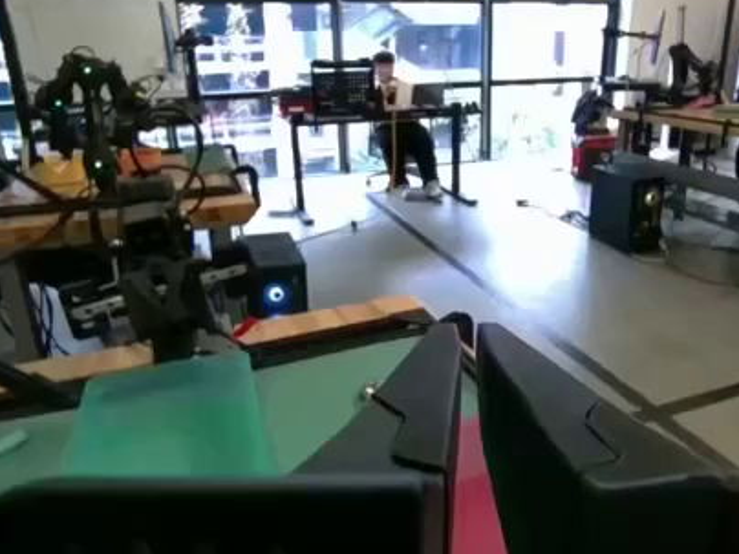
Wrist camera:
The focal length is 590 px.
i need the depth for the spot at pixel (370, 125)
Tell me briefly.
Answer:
The camera is separated from the spot at pixel (370, 125) by 316 centimetres.
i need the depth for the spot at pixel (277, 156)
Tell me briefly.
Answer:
The camera is separated from the spot at pixel (277, 156) by 313 centimetres.
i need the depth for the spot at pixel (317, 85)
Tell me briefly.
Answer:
The camera is separated from the spot at pixel (317, 85) by 255 centimetres.
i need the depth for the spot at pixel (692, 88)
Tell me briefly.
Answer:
The camera is separated from the spot at pixel (692, 88) by 265 centimetres.
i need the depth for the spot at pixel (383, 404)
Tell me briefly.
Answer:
The camera is separated from the spot at pixel (383, 404) by 7 centimetres.
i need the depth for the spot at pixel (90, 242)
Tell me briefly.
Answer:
The camera is separated from the spot at pixel (90, 242) by 120 centimetres.
